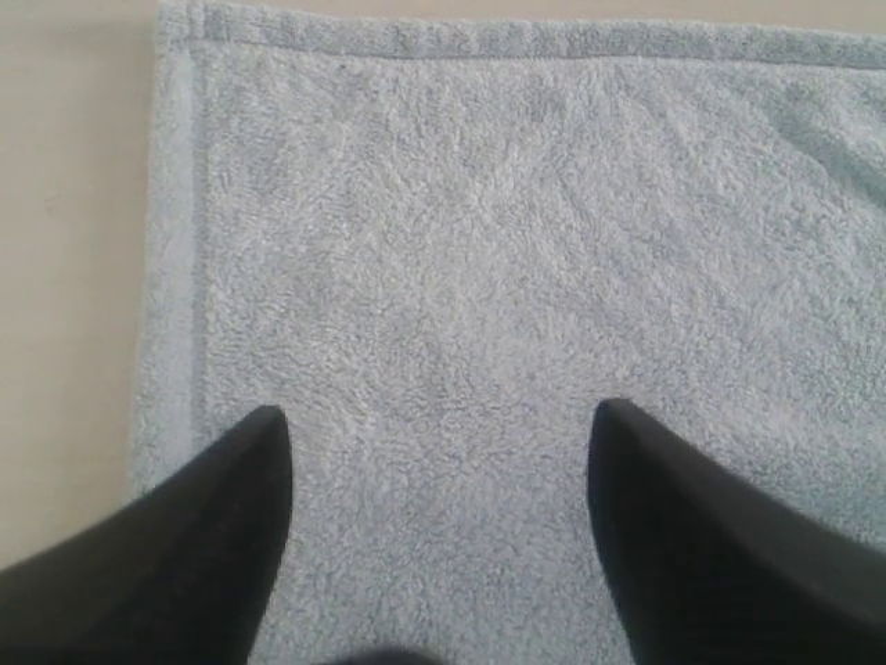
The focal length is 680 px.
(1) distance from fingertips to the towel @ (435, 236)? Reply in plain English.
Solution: It's 16.8 centimeters.
